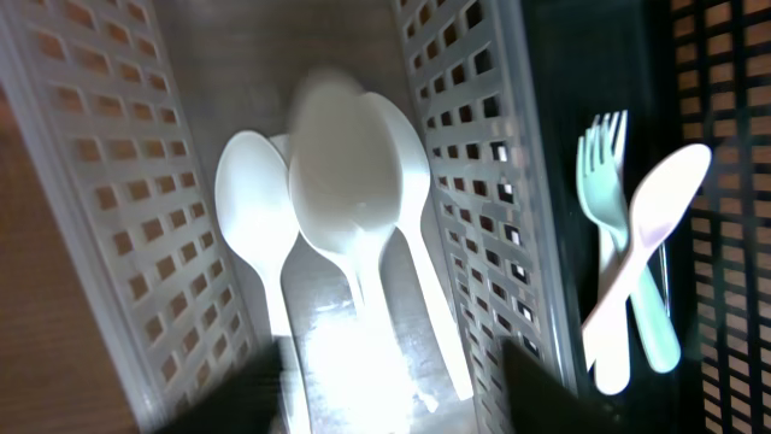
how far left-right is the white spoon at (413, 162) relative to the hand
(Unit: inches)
0.5 inches right

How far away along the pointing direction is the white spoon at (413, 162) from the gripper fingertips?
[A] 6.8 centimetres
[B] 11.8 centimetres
B

